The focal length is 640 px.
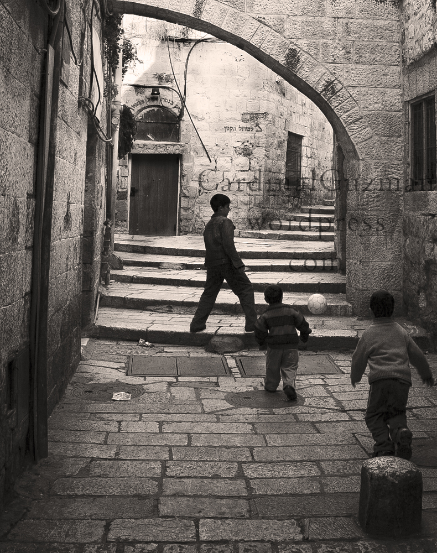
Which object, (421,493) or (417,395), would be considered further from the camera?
(417,395)

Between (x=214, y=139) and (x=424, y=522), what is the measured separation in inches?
504

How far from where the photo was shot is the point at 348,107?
7.62m

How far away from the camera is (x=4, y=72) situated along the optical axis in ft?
9.59

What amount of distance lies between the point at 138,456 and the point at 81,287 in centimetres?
284

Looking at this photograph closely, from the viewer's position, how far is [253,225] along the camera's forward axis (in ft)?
50.0

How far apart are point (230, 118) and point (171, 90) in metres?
1.50

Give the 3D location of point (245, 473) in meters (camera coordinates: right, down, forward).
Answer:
(0.16, 1.15, 3.72)

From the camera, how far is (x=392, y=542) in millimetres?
2916

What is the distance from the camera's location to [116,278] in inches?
375

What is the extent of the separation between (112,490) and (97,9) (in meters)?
5.11

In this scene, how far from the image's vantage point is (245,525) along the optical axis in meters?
3.05

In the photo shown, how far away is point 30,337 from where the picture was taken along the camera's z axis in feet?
12.1

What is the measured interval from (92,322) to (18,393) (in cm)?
379

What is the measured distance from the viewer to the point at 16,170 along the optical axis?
3.24 m

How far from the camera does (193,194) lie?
1513 centimetres

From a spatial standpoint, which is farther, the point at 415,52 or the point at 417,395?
the point at 415,52

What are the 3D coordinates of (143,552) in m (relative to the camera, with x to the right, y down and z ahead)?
(-0.33, 1.21, 2.79)

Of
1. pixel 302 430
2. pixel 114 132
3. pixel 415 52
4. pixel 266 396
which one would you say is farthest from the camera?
pixel 114 132

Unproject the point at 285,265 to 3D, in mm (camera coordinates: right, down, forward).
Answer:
(1046, -168, 9914)

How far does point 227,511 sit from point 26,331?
149 centimetres

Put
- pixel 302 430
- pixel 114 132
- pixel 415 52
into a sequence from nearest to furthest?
pixel 302 430, pixel 415 52, pixel 114 132

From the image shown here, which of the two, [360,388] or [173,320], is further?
[173,320]
